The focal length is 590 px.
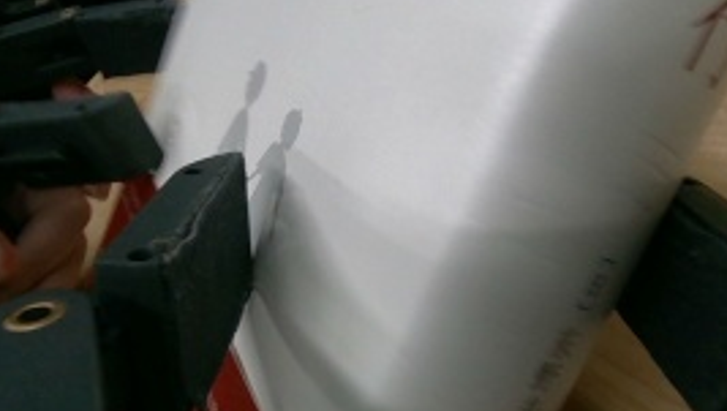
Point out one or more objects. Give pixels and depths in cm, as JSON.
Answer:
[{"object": "book", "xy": [458, 85], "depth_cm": 6.9}]

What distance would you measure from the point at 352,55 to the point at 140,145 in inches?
3.61

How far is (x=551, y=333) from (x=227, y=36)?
0.106 meters

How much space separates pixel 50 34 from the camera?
0.633 ft

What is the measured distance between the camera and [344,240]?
0.083 meters

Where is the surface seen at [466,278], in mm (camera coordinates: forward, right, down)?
(67, 12, 8)

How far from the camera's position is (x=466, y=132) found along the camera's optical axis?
67 millimetres

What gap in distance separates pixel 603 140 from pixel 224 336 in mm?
57

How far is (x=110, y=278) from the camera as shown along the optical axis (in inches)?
2.70

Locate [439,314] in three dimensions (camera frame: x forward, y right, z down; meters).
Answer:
(0.069, 0.009, 0.013)

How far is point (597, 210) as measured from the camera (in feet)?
0.213

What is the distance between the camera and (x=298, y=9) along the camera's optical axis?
106 mm

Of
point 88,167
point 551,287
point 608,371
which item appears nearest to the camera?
point 551,287

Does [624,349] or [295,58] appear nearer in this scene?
[295,58]

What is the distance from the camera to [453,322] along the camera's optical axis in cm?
6.9

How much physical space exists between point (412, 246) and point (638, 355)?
9.0 centimetres

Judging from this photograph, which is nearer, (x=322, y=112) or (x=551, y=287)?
(x=551, y=287)

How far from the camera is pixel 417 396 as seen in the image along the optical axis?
72 mm
